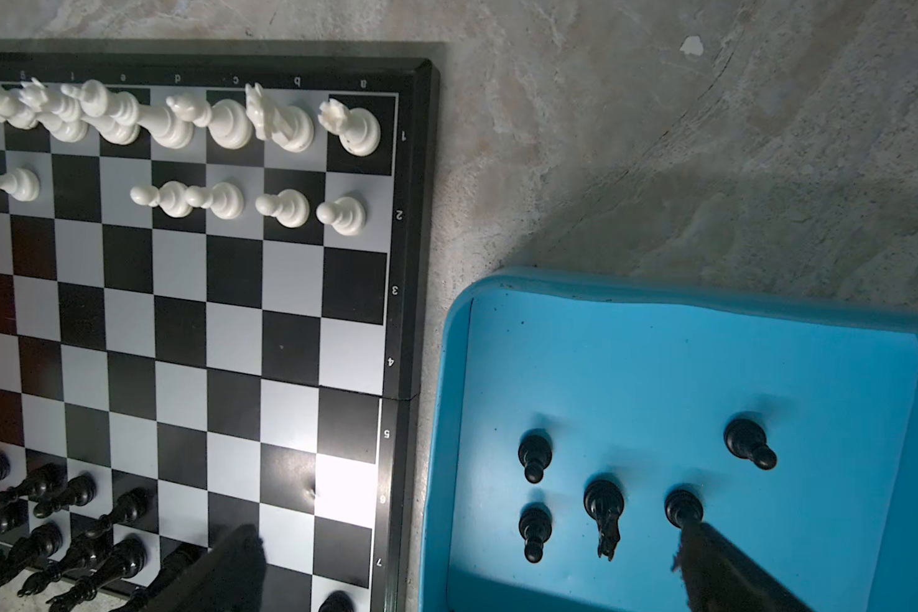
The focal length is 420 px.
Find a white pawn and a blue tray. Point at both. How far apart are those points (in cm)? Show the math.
White pawn: at (285, 206), depth ~ 18.7 cm
Blue tray: at (894, 519), depth ~ 17.2 cm
Difference in the image plane ~ 28.4 cm
Depth difference = 18.7 - 17.2 = 1.5 cm
Straight-line distance = sqrt(difference in the image plane**2 + depth difference**2) = sqrt(28.4**2 + 1.5**2) = 28.4 cm
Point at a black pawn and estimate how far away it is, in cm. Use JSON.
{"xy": [745, 436], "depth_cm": 17.5}
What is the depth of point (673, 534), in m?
0.194
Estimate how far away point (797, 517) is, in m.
0.182
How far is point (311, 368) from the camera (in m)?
0.205
